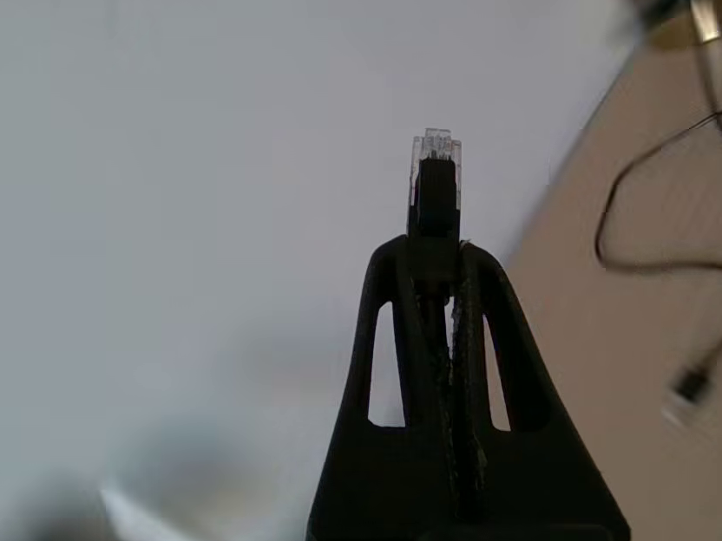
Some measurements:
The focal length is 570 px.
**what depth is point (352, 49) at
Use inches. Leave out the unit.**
15.5

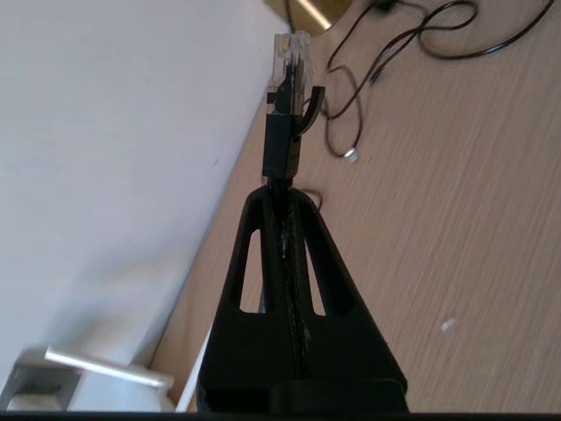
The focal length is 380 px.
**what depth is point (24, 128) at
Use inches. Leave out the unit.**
16.2

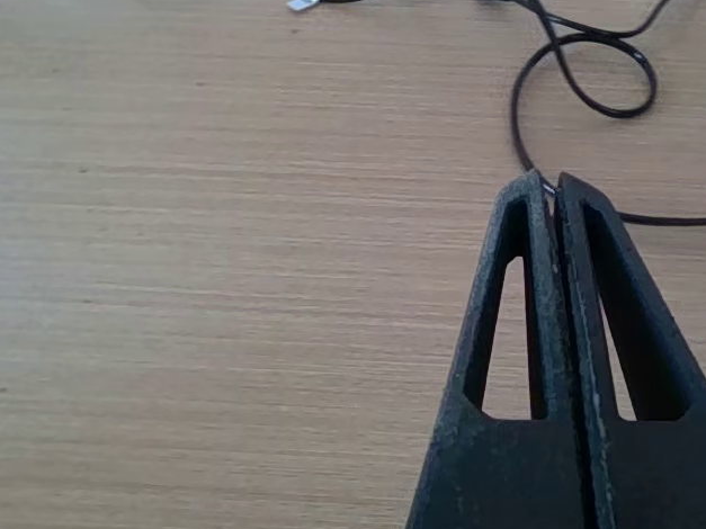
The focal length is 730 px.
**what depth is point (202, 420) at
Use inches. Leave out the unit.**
10.3

